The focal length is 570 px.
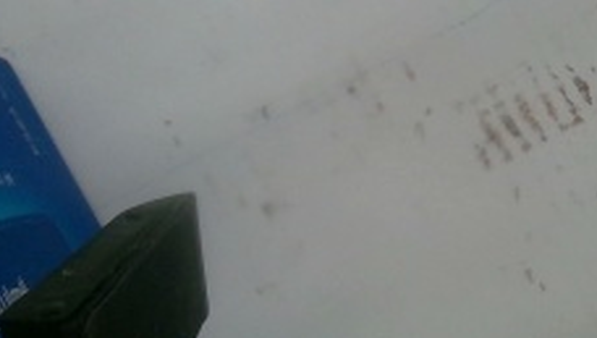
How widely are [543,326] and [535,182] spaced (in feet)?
0.260

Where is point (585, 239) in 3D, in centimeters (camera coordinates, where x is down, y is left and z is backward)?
(3.9, -15.7, -29.2)

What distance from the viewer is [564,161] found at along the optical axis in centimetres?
29.3

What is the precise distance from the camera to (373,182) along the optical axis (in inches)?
11.81

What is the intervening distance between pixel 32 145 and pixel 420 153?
0.188 metres

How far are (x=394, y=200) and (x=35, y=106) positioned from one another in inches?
7.54

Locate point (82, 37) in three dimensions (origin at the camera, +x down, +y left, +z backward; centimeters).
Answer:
(-6.7, 11.0, -31.3)

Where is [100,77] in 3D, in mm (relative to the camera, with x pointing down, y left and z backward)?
(-47, 101, -311)

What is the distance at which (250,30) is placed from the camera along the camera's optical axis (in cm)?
30.6

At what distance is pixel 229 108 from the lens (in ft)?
1.005

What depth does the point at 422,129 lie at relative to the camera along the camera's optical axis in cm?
29.8

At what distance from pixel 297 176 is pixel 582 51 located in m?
0.169

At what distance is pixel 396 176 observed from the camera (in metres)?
0.299

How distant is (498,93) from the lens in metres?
0.296

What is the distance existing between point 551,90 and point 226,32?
0.577ft

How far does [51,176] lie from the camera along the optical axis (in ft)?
0.935

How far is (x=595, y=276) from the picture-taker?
0.956 ft

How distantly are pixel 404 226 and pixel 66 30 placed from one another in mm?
203
